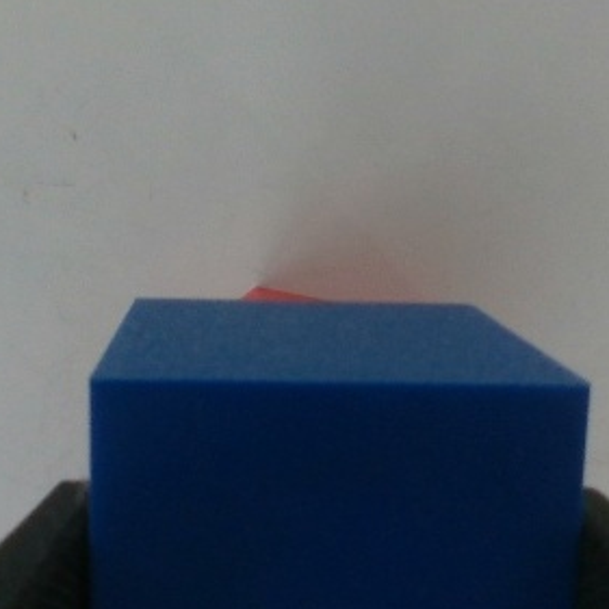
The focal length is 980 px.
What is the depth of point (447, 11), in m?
0.24
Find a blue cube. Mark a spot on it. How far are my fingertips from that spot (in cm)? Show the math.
Where the fingertips would meet: at (312, 566), depth ≈ 11.9 cm
Blue cube: at (337, 512), depth ≈ 10.3 cm
Forward = object depth − fingertip depth = 10.3 − 11.9 = -1.6 cm
Right of the fingertips ≈ 0.2 cm
Down from the fingertips ≈ -1.0 cm
Total distance = √(forward² + right² + down²) = √((-1.6)² + 0.2² + (-1.0)²) = 1.9 cm
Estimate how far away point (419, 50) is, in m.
0.24
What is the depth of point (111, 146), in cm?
24.8
